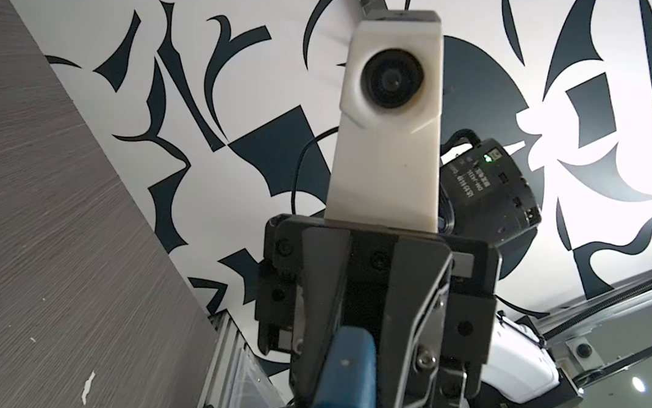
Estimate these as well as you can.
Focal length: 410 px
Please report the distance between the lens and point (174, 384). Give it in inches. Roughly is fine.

roughly 20 in

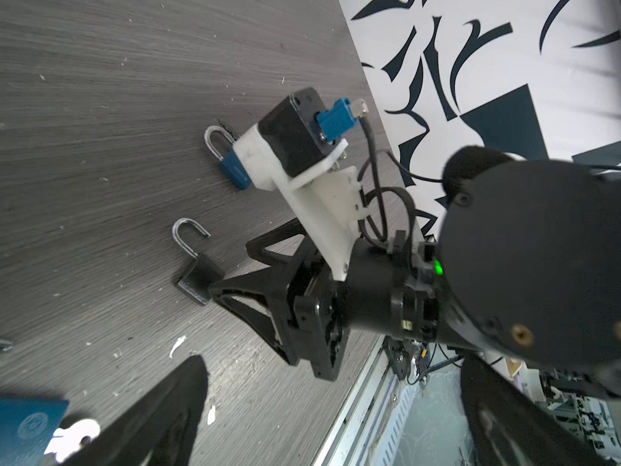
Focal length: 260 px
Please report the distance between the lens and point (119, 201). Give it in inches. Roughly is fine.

roughly 8 in

